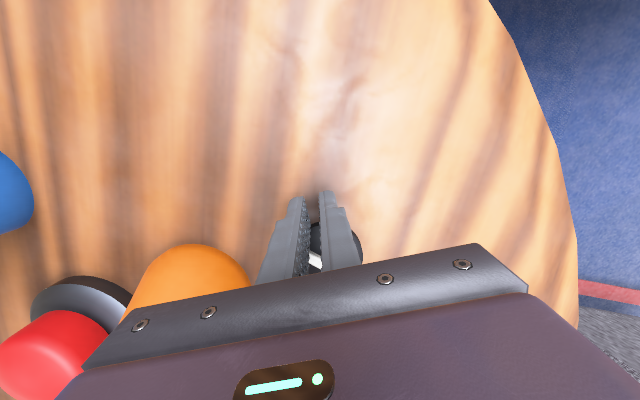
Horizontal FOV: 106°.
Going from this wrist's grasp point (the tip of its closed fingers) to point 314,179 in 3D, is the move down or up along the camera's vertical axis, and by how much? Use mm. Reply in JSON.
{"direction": "up", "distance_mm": 22}

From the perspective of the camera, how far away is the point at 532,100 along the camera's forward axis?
0.173m

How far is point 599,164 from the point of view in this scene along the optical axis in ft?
2.954

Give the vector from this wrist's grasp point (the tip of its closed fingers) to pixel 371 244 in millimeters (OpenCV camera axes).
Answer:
(46, 30, 12)

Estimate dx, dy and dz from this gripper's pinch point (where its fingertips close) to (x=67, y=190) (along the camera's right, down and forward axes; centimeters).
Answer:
(-19.7, -1.4, 0.8)

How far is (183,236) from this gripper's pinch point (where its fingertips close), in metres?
0.113

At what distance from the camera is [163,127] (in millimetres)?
176

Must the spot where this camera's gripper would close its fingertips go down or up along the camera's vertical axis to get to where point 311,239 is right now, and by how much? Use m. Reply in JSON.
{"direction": "down", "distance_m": 0.023}

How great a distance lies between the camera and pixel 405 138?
171 millimetres

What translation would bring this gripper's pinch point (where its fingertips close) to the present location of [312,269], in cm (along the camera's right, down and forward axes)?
(-0.2, 4.7, 0.1)

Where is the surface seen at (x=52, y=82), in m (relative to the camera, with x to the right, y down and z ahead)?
(-0.186, -0.082, 0.170)

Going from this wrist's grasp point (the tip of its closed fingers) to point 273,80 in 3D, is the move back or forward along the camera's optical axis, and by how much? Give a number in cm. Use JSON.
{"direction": "back", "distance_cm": 2.2}

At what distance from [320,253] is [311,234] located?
0.051 feet

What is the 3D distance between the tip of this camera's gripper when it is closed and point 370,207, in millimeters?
43

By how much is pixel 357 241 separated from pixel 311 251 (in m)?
0.036

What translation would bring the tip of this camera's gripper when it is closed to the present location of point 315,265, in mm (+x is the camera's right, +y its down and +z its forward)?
(1, 41, -9)

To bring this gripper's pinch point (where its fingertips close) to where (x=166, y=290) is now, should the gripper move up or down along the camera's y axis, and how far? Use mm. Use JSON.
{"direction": "down", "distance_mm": 55}

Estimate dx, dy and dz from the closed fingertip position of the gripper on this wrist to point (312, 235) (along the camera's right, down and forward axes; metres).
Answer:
(-0.001, 0.020, -0.004)

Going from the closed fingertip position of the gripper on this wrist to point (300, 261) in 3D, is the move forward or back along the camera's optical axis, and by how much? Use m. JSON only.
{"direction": "back", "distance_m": 0.068}

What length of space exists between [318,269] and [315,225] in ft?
0.111
